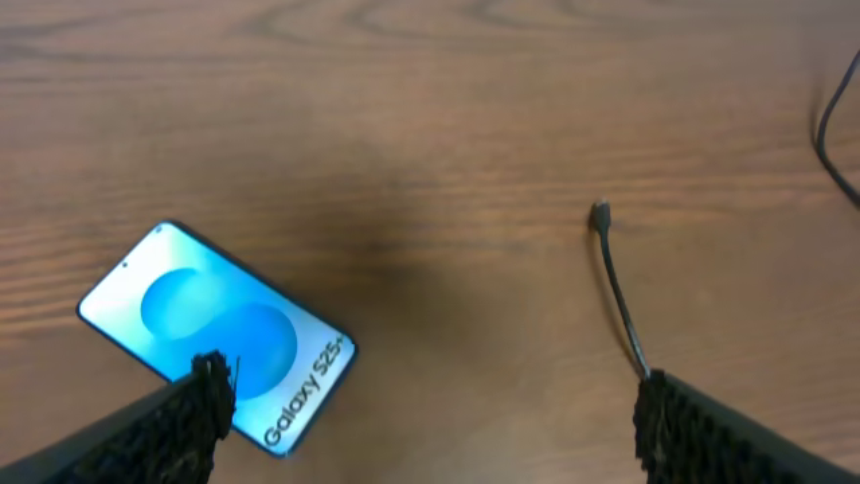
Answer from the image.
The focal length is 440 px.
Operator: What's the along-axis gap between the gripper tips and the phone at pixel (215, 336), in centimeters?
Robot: 13.5cm.
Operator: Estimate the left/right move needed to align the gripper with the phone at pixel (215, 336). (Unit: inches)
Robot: 5.0in to the left.
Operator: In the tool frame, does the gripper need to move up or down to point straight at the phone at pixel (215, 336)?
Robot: Down.
